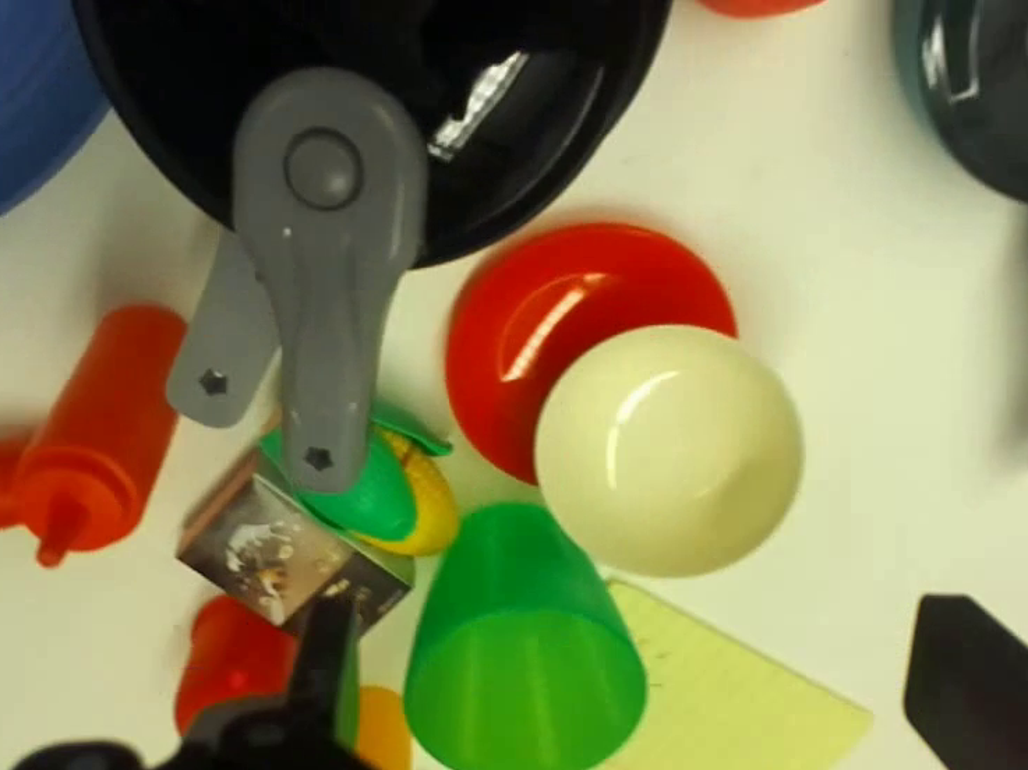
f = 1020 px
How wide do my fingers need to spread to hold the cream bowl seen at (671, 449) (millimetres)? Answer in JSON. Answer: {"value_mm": 81}
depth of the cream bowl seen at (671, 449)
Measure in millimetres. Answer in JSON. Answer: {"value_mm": 335}
